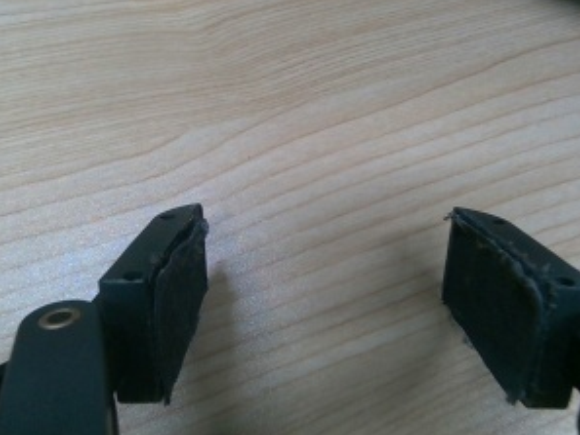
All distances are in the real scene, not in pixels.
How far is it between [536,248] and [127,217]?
100 millimetres

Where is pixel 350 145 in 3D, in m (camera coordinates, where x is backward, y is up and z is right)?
(-0.135, 0.023, 0.019)

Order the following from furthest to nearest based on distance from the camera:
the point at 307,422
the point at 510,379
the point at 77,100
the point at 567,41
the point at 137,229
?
the point at 567,41 → the point at 77,100 → the point at 137,229 → the point at 307,422 → the point at 510,379

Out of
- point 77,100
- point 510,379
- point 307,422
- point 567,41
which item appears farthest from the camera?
point 567,41

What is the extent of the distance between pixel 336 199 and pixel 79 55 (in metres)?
0.11

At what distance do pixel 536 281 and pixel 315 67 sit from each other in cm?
10.8

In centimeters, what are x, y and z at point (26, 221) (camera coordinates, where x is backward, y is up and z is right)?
(-11.7, -0.1, -7.4)

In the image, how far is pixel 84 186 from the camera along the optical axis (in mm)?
124

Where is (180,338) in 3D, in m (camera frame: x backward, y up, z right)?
(-0.079, -0.023, -0.021)

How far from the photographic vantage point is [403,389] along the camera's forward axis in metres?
0.10

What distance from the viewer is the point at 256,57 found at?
0.15 metres

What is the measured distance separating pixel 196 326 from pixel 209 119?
0.222 feet

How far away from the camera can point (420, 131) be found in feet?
0.45

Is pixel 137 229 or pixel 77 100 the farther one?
pixel 77 100

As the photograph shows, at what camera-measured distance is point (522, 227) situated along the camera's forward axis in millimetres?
124

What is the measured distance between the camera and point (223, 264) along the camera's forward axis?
114mm

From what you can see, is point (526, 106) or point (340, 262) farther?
point (526, 106)

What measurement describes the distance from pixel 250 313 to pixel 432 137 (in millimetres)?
81

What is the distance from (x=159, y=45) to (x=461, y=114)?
0.11m

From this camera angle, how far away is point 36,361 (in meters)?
0.06

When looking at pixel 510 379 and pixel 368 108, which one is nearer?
pixel 510 379

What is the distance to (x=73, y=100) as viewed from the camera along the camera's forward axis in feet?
0.46

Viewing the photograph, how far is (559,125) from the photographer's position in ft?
0.47
